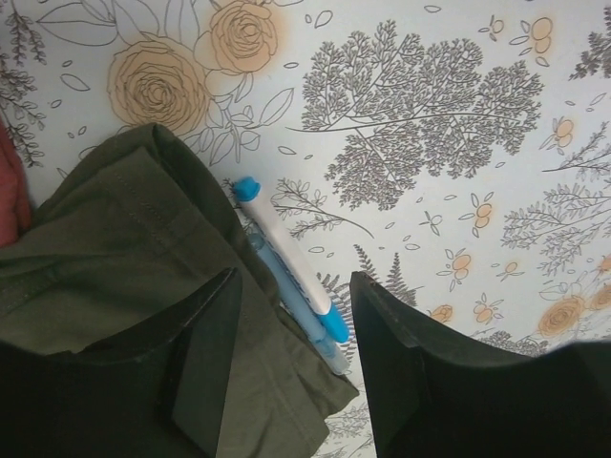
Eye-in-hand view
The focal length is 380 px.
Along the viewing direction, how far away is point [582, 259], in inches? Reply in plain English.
Measured from the camera, point [582, 259] is 10.5in away.
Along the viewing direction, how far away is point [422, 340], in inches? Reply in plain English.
Measured from the camera, point [422, 340] is 3.1in away.
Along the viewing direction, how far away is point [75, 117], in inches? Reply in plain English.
Measured from the camera, point [75, 117] is 5.9in away.
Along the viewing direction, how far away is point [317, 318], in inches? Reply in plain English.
Measured from the camera, point [317, 318] is 8.8in away.
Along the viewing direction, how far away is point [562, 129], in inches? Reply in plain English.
Measured from the camera, point [562, 129] is 8.2in away.
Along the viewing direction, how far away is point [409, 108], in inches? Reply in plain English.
Measured from the camera, point [409, 108] is 7.1in away.
